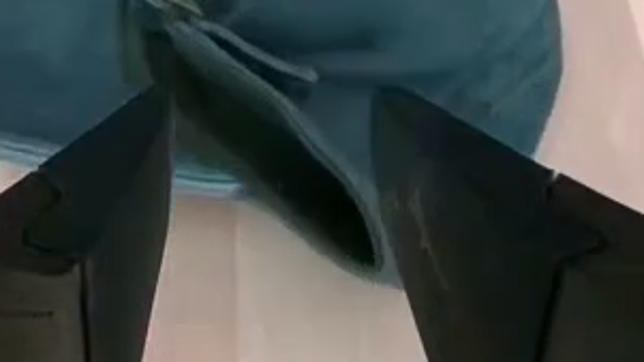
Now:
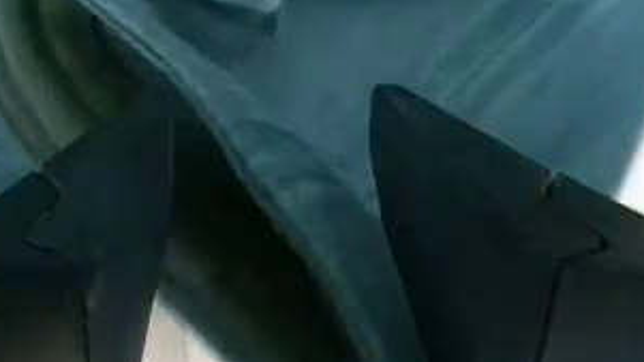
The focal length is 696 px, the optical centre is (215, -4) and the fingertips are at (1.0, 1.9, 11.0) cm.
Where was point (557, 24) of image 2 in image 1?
[478, 111]
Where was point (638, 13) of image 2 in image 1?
[525, 109]
